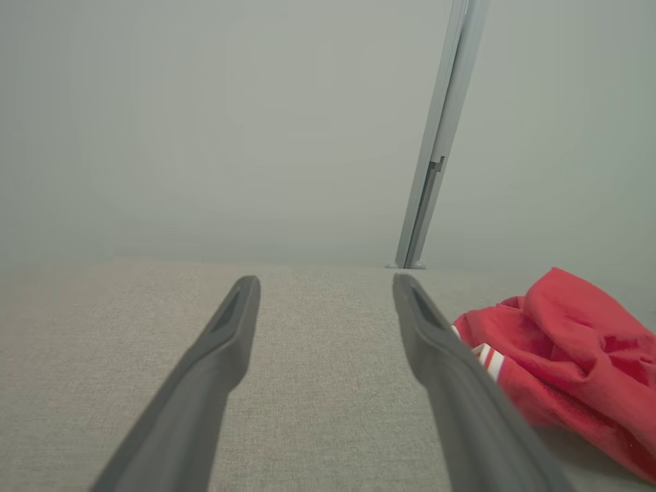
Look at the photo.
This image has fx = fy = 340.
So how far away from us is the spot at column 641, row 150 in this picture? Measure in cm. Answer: 78.2 cm
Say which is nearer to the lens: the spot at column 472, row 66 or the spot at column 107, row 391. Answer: The spot at column 107, row 391
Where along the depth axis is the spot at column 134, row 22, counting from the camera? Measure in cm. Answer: 52.3 cm
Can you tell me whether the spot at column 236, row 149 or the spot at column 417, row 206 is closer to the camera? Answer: The spot at column 236, row 149
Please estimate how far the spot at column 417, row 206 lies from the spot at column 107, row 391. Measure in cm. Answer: 67.1 cm
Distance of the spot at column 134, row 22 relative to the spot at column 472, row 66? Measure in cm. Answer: 61.4 cm
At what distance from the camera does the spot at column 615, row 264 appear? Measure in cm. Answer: 92.0 cm
